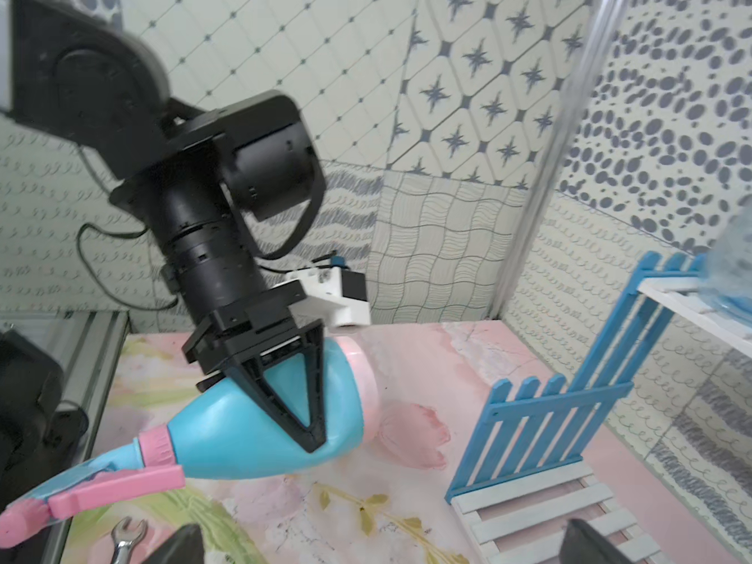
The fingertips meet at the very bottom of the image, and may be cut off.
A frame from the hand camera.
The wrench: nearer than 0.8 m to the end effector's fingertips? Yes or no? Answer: yes
